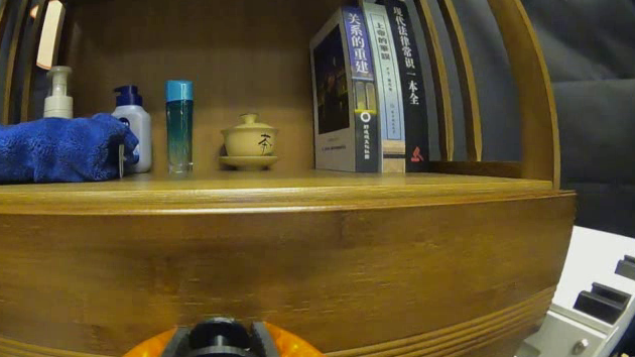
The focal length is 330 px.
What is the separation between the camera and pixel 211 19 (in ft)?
1.686

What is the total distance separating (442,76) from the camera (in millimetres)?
398

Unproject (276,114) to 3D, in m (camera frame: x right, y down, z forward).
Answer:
(-0.066, -0.127, 0.560)

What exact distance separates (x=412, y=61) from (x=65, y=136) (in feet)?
1.394

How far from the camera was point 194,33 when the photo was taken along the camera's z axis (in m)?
0.506

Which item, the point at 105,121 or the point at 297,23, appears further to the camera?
the point at 297,23

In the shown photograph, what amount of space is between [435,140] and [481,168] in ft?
0.304

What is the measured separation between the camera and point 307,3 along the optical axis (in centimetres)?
57.0

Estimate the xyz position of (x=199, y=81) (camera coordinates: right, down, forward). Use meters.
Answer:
(-0.191, -0.194, 0.514)

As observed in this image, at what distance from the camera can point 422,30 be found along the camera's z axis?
414 mm

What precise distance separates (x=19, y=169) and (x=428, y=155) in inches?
18.33

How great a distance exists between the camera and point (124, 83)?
1.546 feet

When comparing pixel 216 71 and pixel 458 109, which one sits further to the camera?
pixel 216 71

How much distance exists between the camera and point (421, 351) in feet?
0.604

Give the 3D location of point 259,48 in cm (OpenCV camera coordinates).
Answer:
(-8.9, -26.6, 54.4)

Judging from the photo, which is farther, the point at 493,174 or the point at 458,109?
the point at 458,109

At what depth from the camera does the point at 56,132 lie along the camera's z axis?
0.658 feet

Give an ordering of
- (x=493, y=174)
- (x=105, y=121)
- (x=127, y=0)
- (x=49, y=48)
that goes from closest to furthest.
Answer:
(x=105, y=121), (x=493, y=174), (x=49, y=48), (x=127, y=0)

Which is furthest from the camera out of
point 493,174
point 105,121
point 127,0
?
point 127,0

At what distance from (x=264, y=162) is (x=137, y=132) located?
0.624 ft

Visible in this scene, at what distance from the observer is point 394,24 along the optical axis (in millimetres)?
413

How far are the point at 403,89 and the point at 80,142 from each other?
0.381 m

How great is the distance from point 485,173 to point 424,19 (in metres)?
0.256
